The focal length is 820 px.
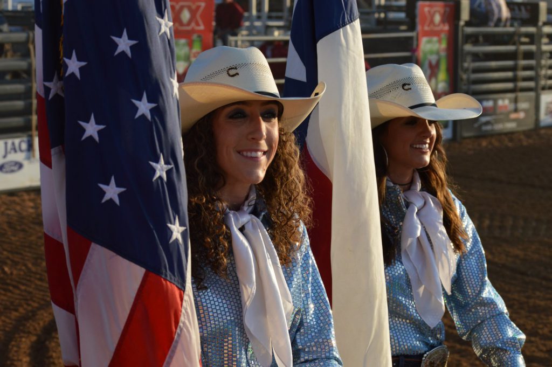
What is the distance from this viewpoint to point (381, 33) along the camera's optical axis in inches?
587

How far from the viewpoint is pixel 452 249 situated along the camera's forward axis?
11.6ft

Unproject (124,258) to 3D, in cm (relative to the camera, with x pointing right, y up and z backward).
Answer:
(-39, -20, -213)

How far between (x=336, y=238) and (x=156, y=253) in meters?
1.01

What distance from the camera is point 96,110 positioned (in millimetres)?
2096

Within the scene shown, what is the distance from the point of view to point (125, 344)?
212 cm

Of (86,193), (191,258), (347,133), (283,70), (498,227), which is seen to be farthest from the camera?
(283,70)

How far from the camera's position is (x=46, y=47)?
2199mm

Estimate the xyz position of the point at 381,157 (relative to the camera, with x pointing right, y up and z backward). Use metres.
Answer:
(0.47, 0.12, -3.68)

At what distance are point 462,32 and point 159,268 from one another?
13942mm

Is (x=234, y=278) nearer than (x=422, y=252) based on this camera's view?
Yes

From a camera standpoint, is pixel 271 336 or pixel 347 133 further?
pixel 347 133

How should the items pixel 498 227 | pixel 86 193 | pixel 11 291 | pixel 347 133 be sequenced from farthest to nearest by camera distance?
pixel 498 227, pixel 11 291, pixel 347 133, pixel 86 193

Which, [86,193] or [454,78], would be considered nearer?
[86,193]

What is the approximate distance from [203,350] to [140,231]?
0.55 meters

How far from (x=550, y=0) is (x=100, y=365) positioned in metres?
25.0

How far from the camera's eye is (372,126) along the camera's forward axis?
12.2 feet

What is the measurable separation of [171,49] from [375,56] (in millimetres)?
12385

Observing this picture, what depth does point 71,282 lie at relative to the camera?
215 centimetres

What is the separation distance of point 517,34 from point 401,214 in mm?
13984

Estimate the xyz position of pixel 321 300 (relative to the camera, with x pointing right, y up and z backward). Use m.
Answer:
(0.15, -0.39, -2.71)

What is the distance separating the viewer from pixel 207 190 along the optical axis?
2.62 m

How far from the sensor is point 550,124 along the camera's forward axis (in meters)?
17.0
